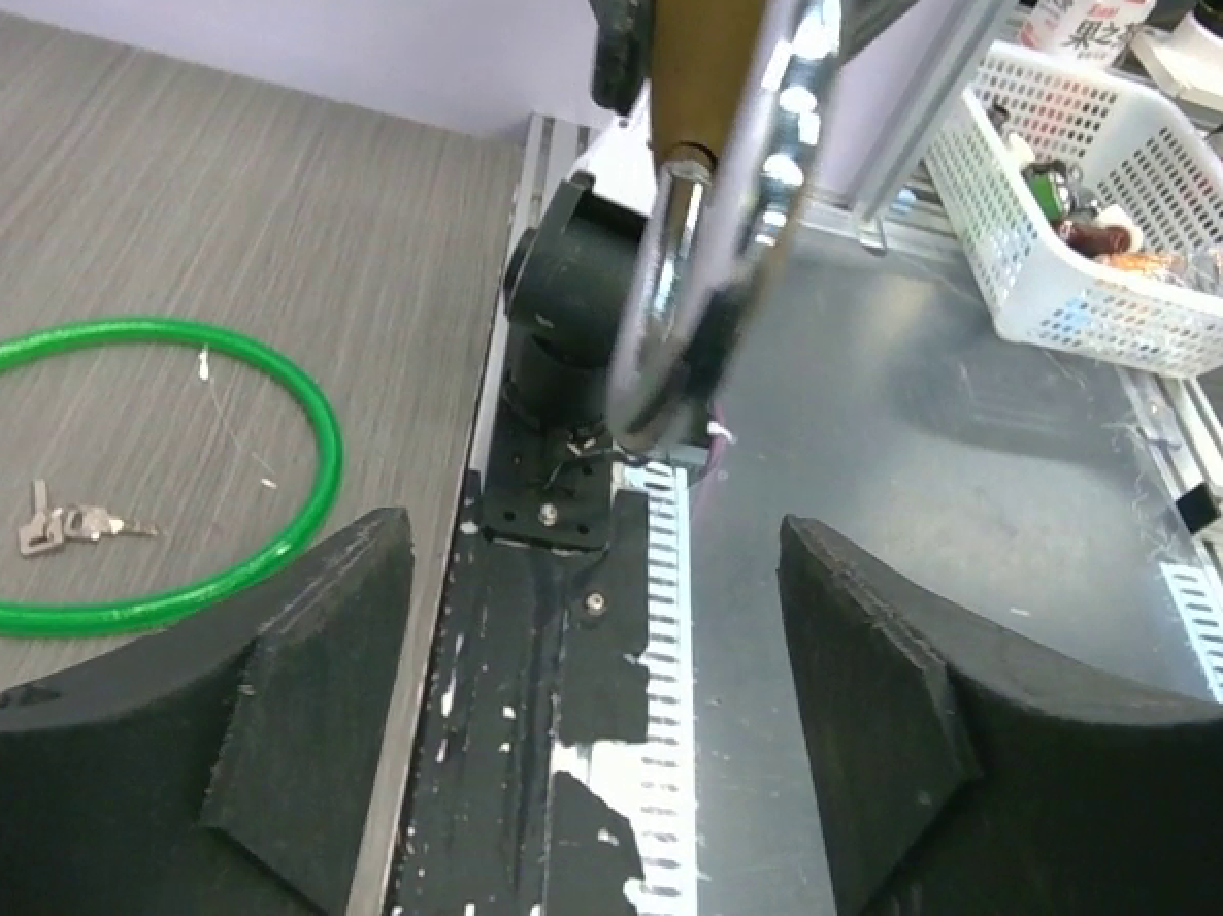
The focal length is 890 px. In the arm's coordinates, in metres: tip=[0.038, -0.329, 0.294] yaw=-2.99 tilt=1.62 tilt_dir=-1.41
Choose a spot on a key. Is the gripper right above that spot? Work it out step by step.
Key: pixel (40, 533)
Where the gripper would land: below the image
Offset right in the image ≈ -0.195 m
Offset up in the image ≈ 0.150 m
Image right, in the arm's axes = (cos(yaw), sin(yaw)) = (cos(-2.99), sin(-2.99)) = (-0.989, -0.151)
Image up, in the arm's axes = (-sin(yaw), cos(yaw)) = (0.151, -0.989)
Move = offset right * image right + offset up * image up = -0.195 * (-0.989, -0.151) + 0.150 * (0.151, -0.989) = (0.216, -0.119) m
Target = tip + move = (0.038, -0.329) + (0.216, -0.119) = (0.254, -0.448) m
Distance to move = sqrt(0.216^2 + (-0.119)^2) = 0.247 m
Lined up (within 0.02 m)? 0.247 >= 0.02, so no
